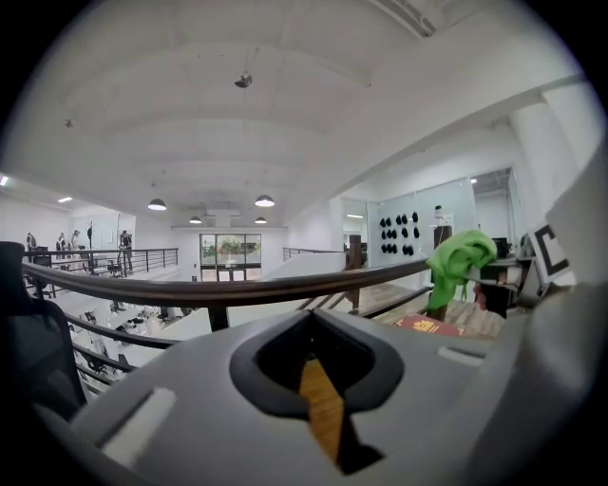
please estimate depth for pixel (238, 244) 5.196m
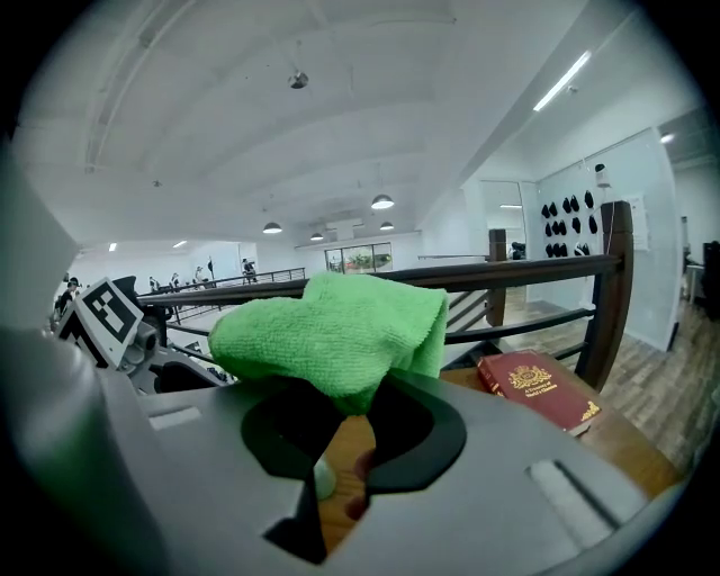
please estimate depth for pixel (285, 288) 0.544m
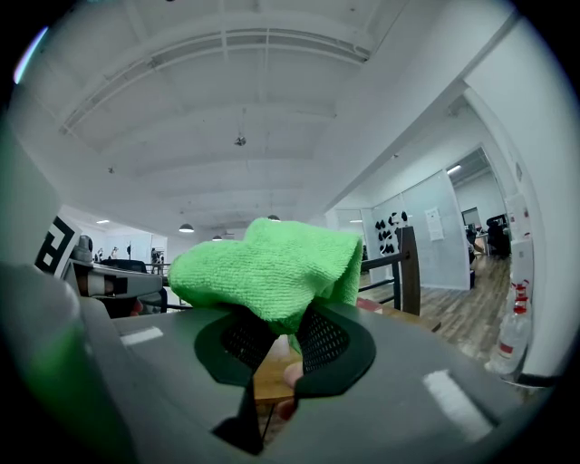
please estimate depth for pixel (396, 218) 1.216m
